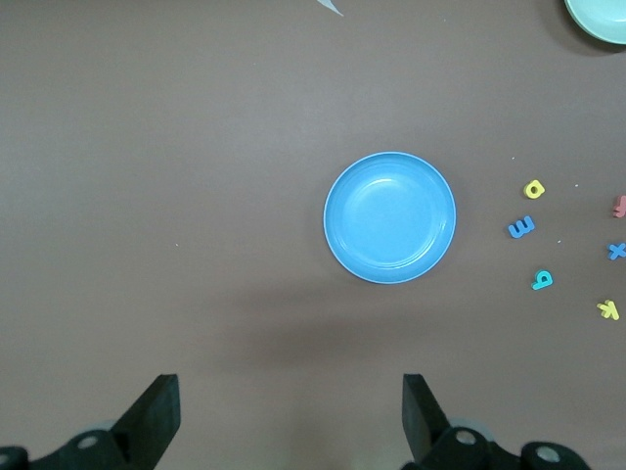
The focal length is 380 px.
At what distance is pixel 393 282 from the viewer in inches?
22.74

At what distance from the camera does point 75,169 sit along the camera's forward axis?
0.589 metres

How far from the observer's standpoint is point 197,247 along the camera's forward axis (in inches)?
23.66

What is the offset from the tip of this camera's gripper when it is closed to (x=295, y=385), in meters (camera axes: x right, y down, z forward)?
(-0.023, 0.179, 0.462)

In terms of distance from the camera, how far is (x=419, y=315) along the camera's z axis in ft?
1.993

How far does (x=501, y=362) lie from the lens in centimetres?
61.4

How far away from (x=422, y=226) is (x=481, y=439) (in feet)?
1.629

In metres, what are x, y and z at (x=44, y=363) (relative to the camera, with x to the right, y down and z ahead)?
(-0.457, 0.209, 0.632)

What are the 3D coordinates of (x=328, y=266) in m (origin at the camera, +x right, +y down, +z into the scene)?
(0.019, 0.043, 0.601)

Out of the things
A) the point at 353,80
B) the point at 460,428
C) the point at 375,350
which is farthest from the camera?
the point at 375,350

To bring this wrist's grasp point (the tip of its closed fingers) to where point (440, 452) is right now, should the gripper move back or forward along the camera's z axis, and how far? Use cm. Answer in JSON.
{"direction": "back", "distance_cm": 6.5}

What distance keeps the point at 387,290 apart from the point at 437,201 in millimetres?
158

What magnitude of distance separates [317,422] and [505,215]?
45.3 cm

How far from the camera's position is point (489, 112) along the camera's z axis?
0.565 meters

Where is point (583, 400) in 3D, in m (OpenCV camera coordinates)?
(0.441, 0.266, 0.620)

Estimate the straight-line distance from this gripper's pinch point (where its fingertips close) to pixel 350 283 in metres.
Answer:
0.444

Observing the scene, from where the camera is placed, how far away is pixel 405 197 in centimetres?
57.6

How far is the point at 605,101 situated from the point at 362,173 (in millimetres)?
377

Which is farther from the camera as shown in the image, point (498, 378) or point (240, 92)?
point (498, 378)

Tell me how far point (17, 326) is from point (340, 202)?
57.3 cm

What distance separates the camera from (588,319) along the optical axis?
604mm

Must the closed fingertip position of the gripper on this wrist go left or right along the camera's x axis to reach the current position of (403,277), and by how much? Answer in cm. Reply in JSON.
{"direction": "right", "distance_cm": 14.4}

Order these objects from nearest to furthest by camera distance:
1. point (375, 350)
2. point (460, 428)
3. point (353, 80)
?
1. point (460, 428)
2. point (353, 80)
3. point (375, 350)

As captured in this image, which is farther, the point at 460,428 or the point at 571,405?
the point at 571,405

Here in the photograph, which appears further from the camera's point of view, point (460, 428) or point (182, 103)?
point (182, 103)

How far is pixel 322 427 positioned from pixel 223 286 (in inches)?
11.41

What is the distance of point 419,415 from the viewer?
12.3 cm
